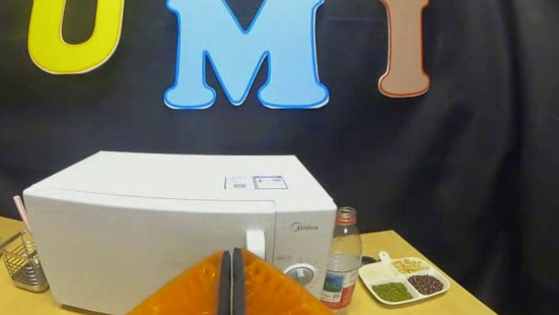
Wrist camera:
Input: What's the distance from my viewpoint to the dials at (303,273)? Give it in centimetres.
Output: Roughly 38.1 centimetres.
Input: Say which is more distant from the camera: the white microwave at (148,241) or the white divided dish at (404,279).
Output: The white divided dish.
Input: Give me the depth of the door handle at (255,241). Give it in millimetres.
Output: Roughly 354 millimetres.
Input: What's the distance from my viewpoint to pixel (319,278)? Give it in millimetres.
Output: Roughly 396 millimetres.
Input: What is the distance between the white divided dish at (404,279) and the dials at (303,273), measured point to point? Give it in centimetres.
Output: Roughly 25.9 centimetres.
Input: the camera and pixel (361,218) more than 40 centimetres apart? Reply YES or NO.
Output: YES.
